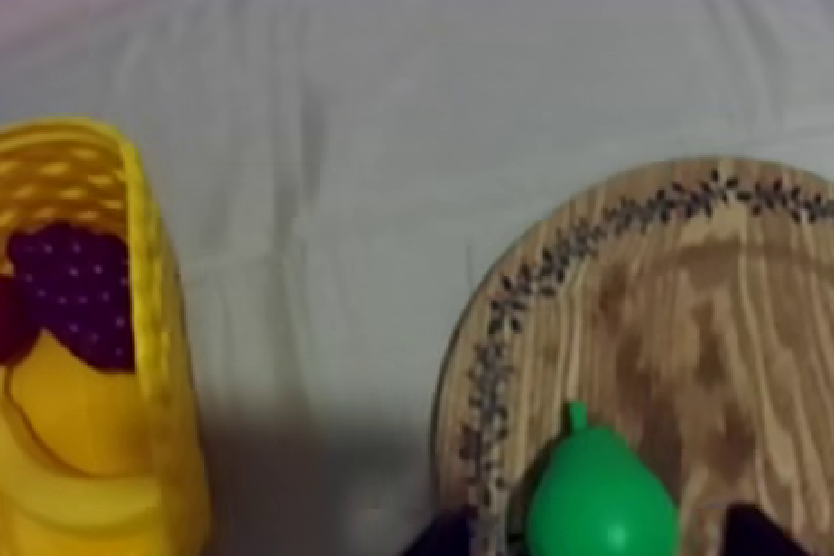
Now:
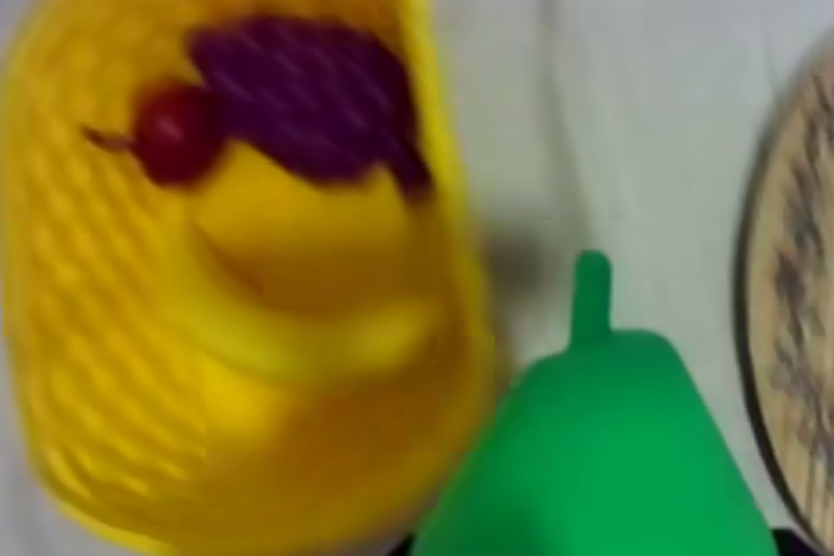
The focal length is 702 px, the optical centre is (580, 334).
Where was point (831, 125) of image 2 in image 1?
[515, 310]
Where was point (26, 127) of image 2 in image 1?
out of view
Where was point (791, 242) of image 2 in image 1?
[477, 419]
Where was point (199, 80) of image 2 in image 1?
[13, 274]
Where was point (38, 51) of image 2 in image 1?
out of view
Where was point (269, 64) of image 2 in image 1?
[62, 267]
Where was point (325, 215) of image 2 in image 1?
[107, 398]
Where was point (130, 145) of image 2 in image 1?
out of view
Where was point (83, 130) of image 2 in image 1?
out of view
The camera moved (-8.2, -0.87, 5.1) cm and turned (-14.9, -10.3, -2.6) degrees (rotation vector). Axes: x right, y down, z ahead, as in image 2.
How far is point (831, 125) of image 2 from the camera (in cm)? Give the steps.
Match in image 1: (515, 310)
Lens distortion: too large to triangulate
Depth by eye ≈ 30.0 cm
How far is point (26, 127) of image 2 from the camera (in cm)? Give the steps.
Match in image 1: out of view, so can't triangulate
Depth by eye ≈ 22.1 cm
